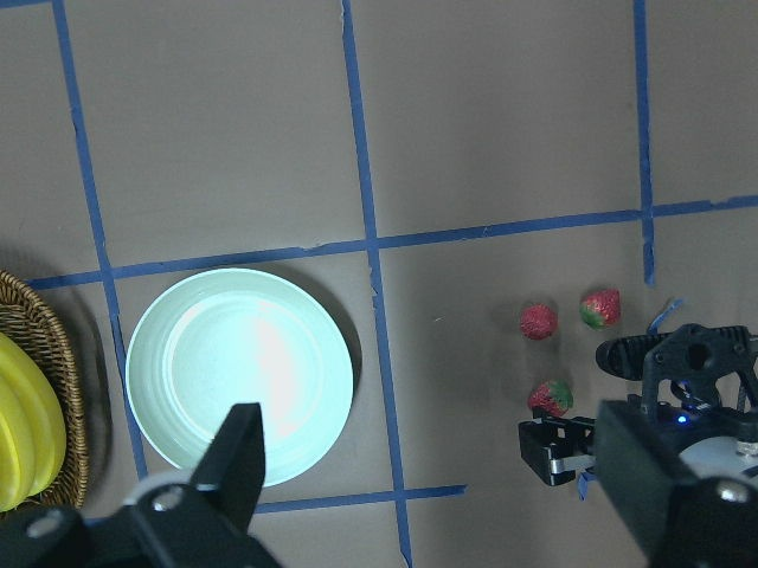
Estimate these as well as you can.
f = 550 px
If the plate at (232, 336) were shoved to the right across the picture, would it head toward the middle or the edge?
the middle
Which way should the gripper drift, right or left, to steer clear of the bumpy strawberry at (601, 307)?
left
